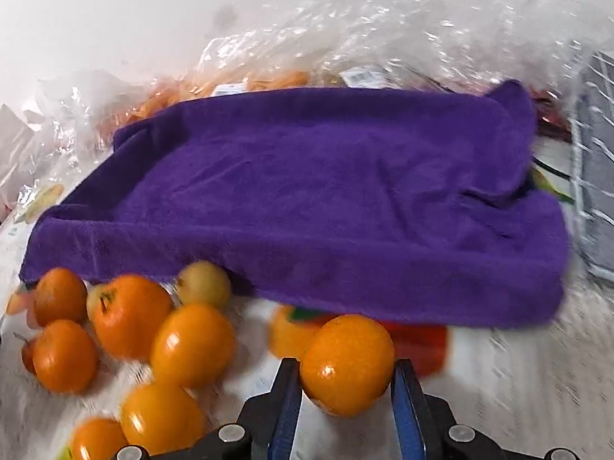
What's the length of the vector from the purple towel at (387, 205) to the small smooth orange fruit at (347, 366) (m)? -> 0.120 m.
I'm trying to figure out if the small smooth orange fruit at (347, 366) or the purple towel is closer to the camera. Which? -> The small smooth orange fruit.
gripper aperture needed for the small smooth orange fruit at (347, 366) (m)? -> 0.029 m.
